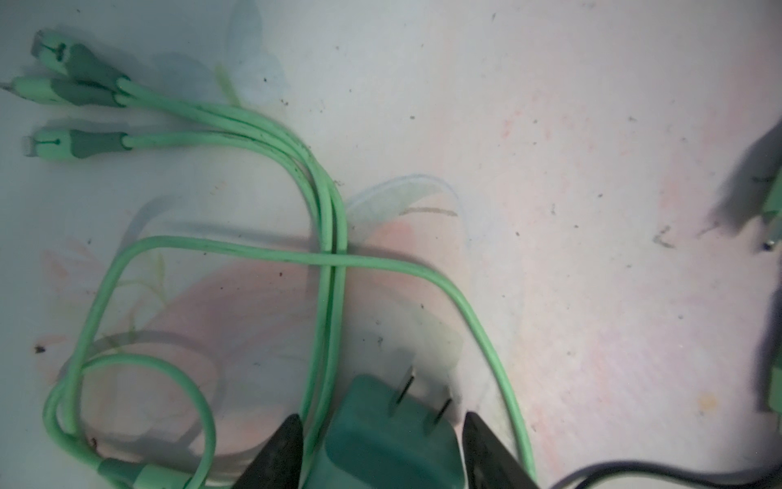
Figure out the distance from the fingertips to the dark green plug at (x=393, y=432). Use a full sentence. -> The dark green plug at (x=393, y=432) sits 0.013 meters from the gripper's fingertips.
